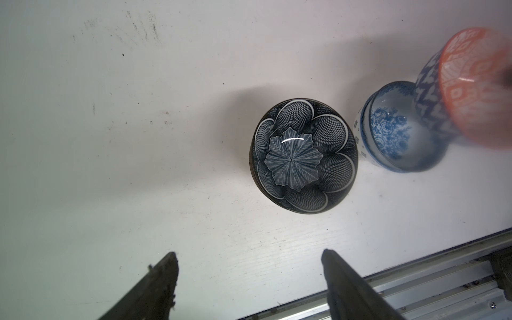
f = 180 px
left or right to line up w/ the blue-white damask bowl at <409, 144>? Answer: right
How far does the camera sit from the blue-white damask bowl at <409, 144>? Answer: 28.3 centimeters
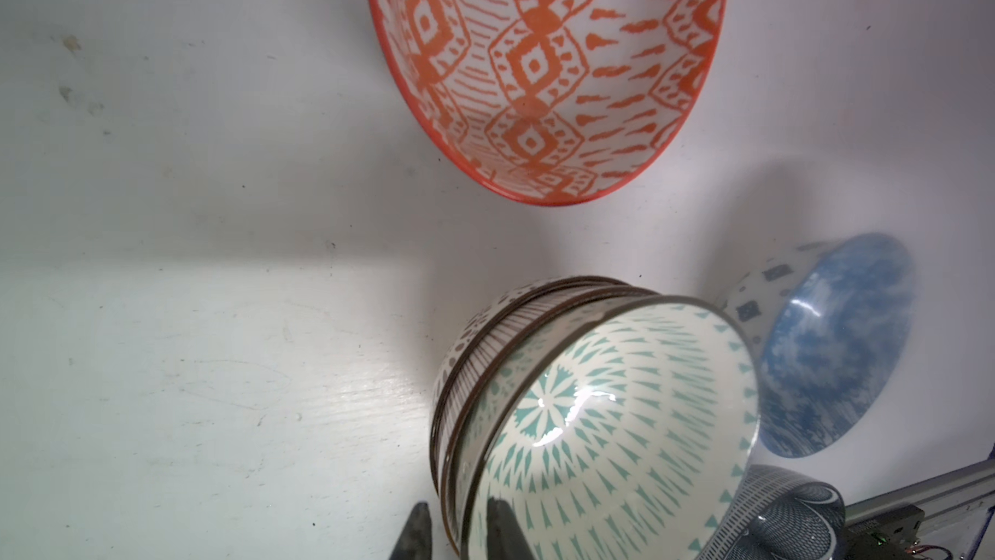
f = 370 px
left or right to line up w/ the fine-lined ceramic bowl at <548, 83>? Answer: right
How far does the camera sit from the fine-lined ceramic bowl at <548, 83>? Answer: 15.6 centimeters
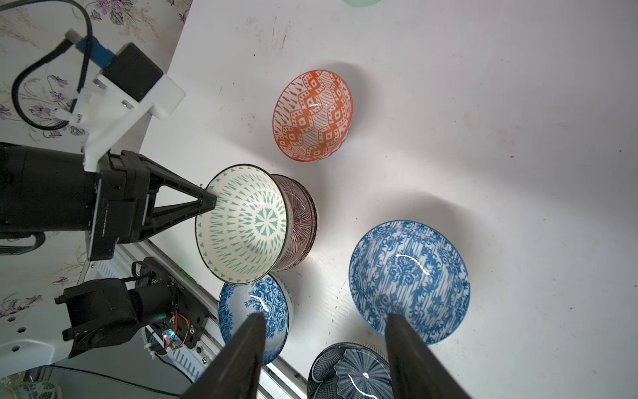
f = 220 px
left or right to line up w/ the blue-white patterned bowl at <408, 273>? Answer: right
How far does the camera sit from the blue-white patterned bowl at <408, 273>? Answer: 27.3 centimeters
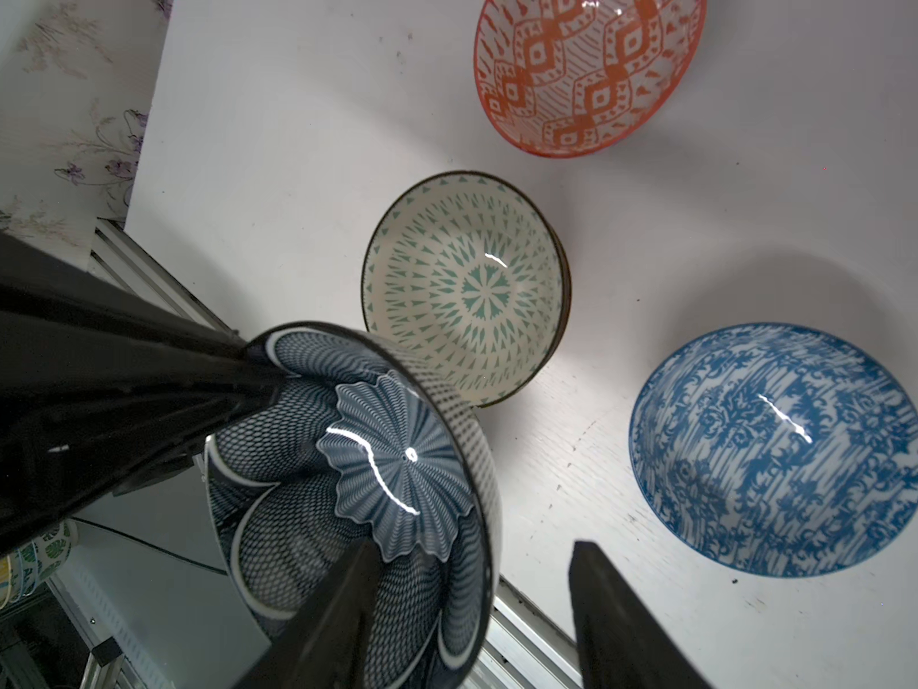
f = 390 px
left or right to line up w/ the blue-white patterned bowl at <781, 451>? Answer: right
How far does the camera sit from the orange bowl at <578, 65>? Answer: 24.5 centimeters
